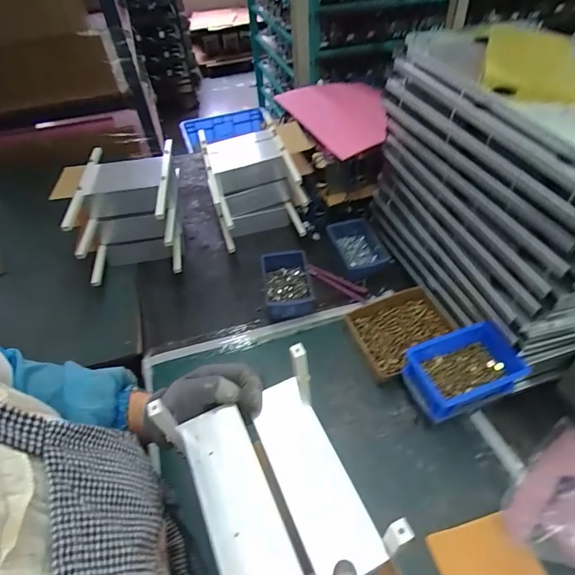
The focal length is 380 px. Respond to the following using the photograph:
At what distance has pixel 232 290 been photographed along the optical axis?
2.617 ft

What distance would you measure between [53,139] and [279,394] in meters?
1.352

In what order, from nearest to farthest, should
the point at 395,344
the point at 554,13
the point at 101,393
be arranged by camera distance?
the point at 101,393 < the point at 395,344 < the point at 554,13

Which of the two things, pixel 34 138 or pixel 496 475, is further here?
pixel 34 138

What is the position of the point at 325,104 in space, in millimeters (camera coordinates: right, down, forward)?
(101, -481, 1004)

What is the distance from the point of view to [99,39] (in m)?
1.094

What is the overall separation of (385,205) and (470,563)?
0.629 m

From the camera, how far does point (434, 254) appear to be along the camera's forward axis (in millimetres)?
722

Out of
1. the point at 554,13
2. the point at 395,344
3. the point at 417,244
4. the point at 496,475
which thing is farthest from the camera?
the point at 554,13

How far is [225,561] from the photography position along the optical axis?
288mm

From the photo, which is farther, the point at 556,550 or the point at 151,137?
the point at 151,137

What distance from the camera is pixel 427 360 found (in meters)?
0.587

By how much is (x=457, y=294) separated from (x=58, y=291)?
0.834 meters

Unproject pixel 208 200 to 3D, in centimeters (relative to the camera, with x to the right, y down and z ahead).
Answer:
(-22.2, -24.4, 106.8)

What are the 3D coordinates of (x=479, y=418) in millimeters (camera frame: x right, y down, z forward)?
(296, 202, 589)

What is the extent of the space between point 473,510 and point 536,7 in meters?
1.904

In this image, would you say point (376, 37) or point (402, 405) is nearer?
point (402, 405)

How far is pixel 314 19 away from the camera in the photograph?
1.319 metres

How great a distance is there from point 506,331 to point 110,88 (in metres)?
1.315

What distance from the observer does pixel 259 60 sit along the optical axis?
2.238 metres

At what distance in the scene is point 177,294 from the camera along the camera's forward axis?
0.828 meters

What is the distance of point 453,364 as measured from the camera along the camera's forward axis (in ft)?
1.936

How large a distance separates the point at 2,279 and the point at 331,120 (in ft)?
2.979
